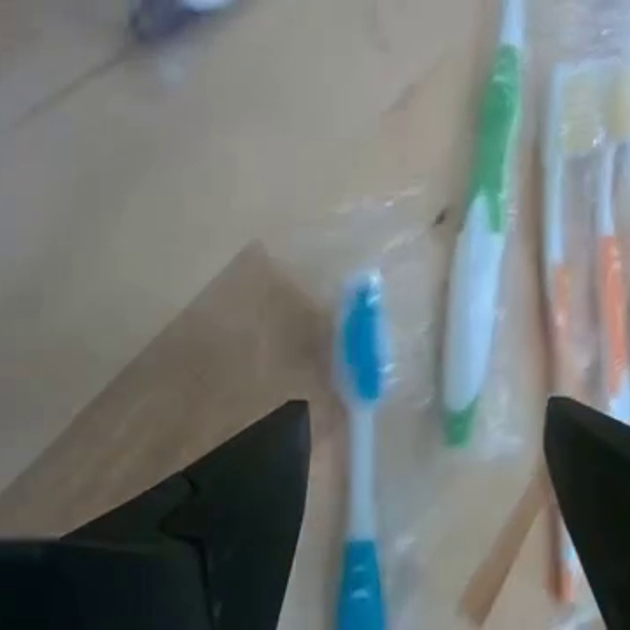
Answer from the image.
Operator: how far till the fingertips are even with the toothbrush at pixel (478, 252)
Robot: 7 cm.
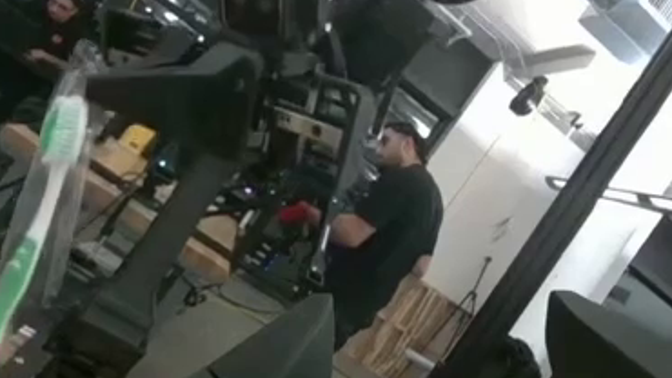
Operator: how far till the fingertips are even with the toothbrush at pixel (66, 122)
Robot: 15 cm.
